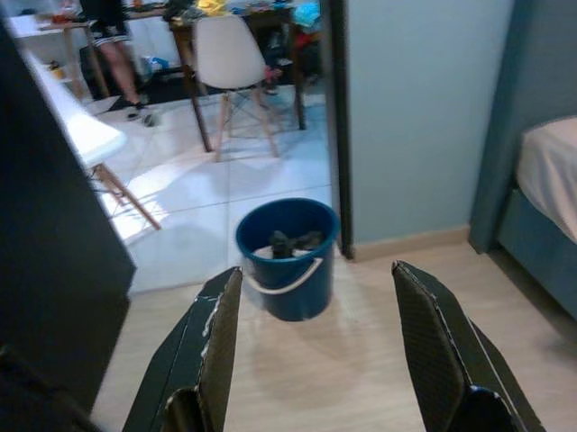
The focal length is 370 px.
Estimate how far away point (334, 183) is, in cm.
111.6
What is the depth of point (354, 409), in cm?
81.6
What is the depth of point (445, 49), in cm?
87.6
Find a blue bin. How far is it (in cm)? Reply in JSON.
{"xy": [295, 285], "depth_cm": 93.9}
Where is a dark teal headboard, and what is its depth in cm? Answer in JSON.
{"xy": [535, 94], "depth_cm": 88.0}
